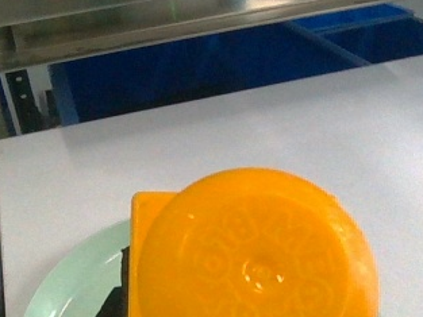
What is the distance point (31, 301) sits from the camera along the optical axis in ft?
0.982

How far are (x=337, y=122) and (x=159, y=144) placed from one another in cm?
14.8

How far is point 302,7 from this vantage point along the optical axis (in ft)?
1.454

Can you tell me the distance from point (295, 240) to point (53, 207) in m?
0.341

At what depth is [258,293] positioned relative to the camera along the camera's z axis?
6.2 cm

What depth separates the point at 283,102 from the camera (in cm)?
48.4

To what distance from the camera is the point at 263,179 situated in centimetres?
7.1

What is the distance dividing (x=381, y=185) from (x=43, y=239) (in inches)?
9.51

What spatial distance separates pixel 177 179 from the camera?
40.6cm

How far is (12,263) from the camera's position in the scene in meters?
0.340

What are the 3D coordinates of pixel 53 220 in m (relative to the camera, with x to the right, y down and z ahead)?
(-0.111, 0.043, 0.371)

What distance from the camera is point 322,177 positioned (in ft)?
1.340

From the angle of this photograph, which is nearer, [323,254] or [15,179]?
[323,254]

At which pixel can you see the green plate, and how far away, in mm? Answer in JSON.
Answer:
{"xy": [61, 311], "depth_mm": 303}

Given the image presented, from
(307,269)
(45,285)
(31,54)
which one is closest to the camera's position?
(307,269)

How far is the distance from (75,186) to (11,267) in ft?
0.274

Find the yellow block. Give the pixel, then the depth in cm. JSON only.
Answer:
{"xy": [249, 298], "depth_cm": 6.2}

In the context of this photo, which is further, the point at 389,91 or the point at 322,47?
the point at 322,47

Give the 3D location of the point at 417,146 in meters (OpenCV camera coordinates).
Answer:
(0.159, -0.009, 0.438)
